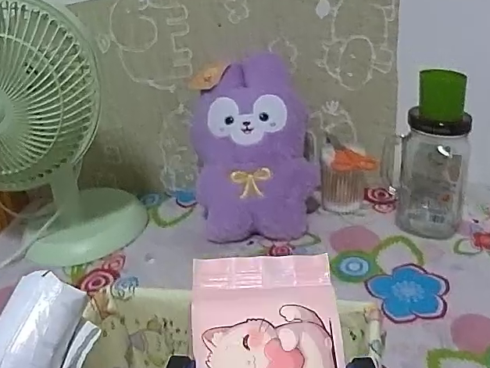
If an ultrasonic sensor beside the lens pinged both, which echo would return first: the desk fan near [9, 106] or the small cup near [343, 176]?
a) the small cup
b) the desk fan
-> b)
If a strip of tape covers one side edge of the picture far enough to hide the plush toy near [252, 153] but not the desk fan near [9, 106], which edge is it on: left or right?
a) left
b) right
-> b)
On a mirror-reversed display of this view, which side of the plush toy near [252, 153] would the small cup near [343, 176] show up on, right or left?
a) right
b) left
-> b)
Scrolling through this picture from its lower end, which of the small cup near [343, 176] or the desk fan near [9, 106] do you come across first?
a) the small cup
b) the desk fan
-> a)
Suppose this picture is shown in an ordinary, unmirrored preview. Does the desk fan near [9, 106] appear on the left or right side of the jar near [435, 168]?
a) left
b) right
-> a)
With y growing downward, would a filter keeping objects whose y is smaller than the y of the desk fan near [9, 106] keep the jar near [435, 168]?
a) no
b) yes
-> a)
